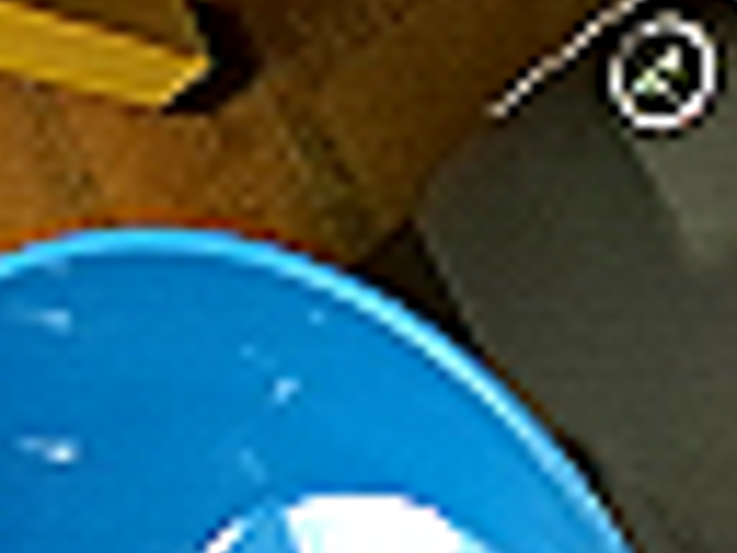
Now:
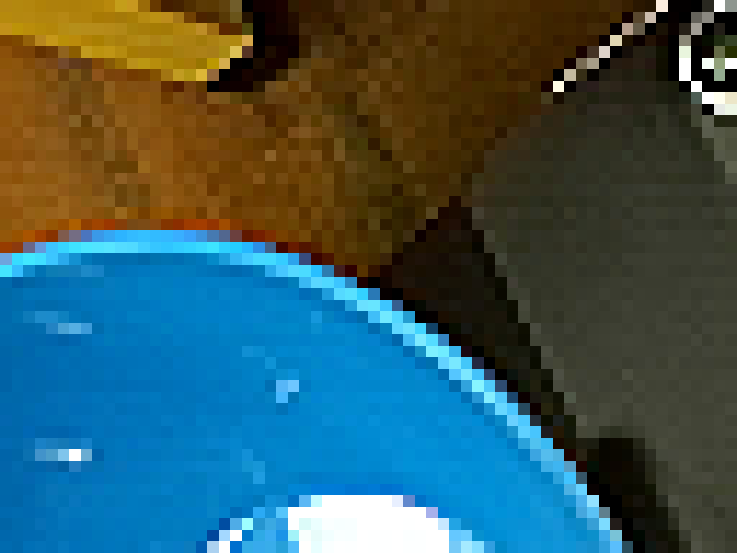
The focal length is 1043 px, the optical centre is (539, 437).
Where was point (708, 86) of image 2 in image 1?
[638, 107]
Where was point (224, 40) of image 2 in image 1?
[179, 63]
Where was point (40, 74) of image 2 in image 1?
[5, 100]
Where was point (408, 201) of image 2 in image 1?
[363, 218]
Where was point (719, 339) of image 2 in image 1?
[656, 348]
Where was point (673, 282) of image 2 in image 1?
[612, 293]
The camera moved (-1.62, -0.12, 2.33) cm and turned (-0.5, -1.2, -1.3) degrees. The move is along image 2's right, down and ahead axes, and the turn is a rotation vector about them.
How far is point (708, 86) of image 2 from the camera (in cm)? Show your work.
In image 1: (638, 107)
Lens distortion: small
Without the rotation = (638, 107) rotated by (0.5, 1.2, 1.3) degrees = (668, 99)
Disparity in x = 668 − 708 = -40 px
Pixels from centre = 668 − 539 = 129 px
Depth = (focal length × move right − pixels from centre × move ahead) / disparity = (1043 × (-1.62) − 129 × 2.33) / (-40) = (-1689.66 − 300.57) / (-40) = -1990.23 / (-40) = 49.8 cm
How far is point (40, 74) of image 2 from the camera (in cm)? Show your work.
In image 1: (5, 100)
Lens distortion: small
Without the rotation = (5, 100) rotated by (0.5, 1.2, 1.3) degrees = (39, 82)
Disparity in y = 82 − 74 = 8 px, too small to triangulate
Depth by eye ≈ 112.8 cm
